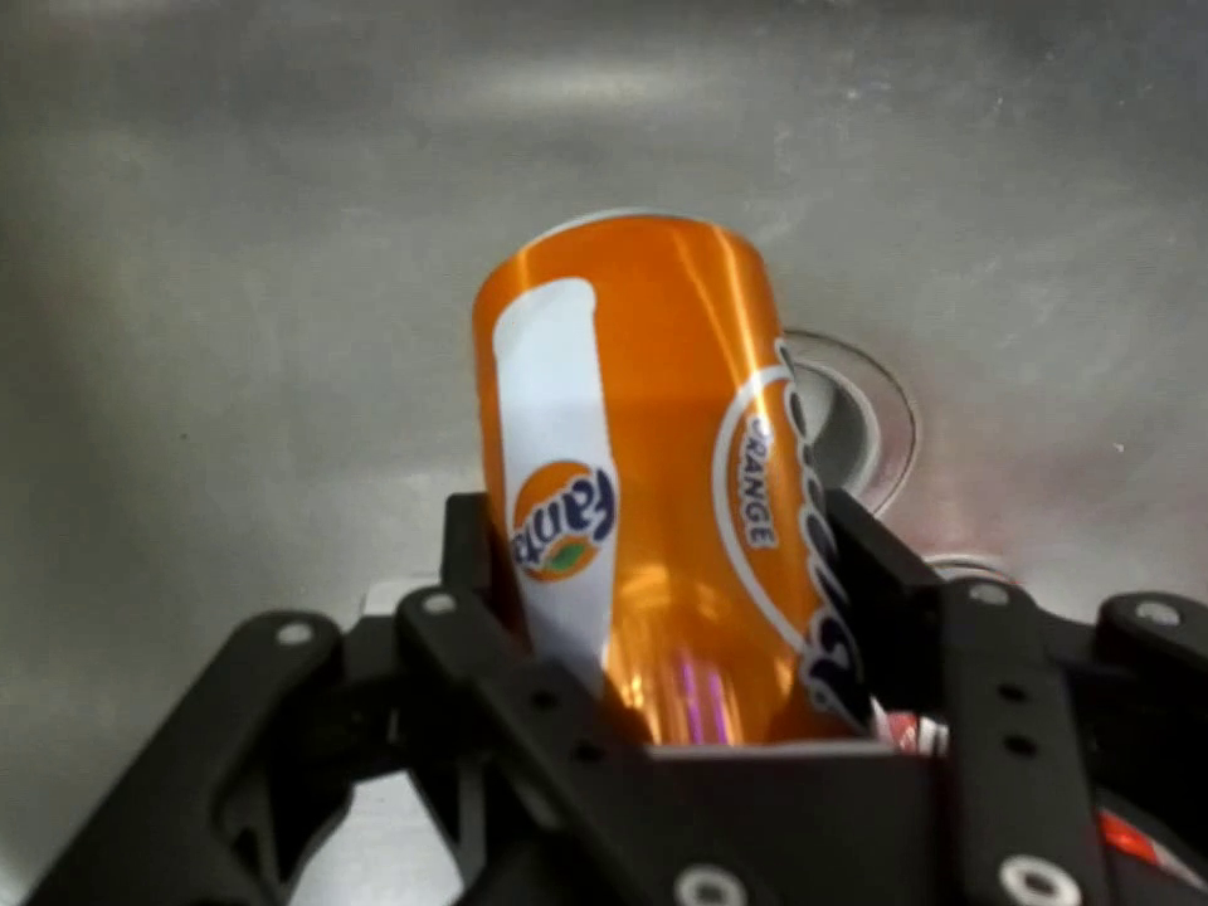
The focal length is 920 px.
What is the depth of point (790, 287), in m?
0.236
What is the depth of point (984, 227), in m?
0.222
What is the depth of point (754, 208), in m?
0.219
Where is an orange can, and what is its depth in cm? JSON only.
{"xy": [663, 414], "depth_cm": 13.9}
